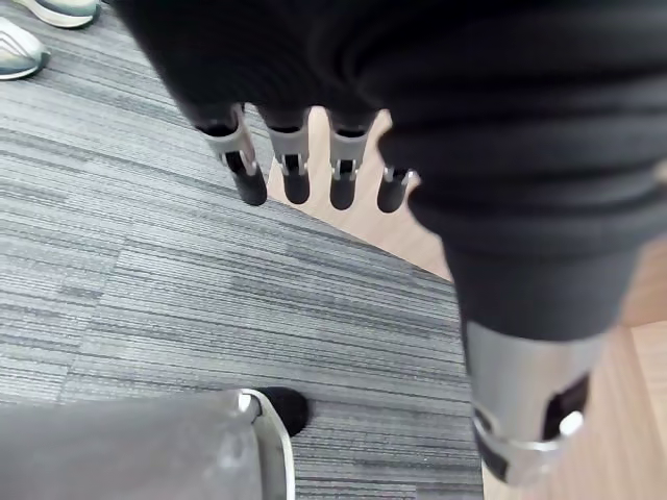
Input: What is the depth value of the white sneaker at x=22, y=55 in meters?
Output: 0.491 metres
